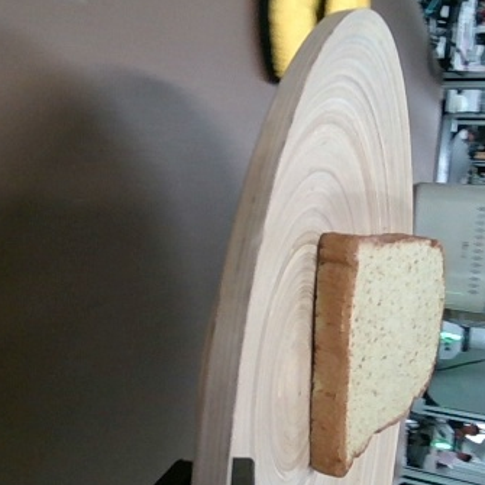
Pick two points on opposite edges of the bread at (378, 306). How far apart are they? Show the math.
Actual size ≈ 8.8 cm
Edge pixels: (374, 432), (381, 235)
Size in pixels = √((381 − 374)² + (432 − 235)²) = 197 px
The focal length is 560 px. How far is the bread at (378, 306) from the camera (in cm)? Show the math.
Depth = focal length × actual size ÷ size in pixels = 560 × 8.8 ÷ 197 = 25.0 cm
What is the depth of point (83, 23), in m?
0.21
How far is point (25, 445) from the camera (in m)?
0.21
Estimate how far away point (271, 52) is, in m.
0.38
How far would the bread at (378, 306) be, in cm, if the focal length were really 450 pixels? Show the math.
Depth = focal length × actual size ÷ size in pixels = 450 × 8.8 ÷ 197 = 20.1 cm
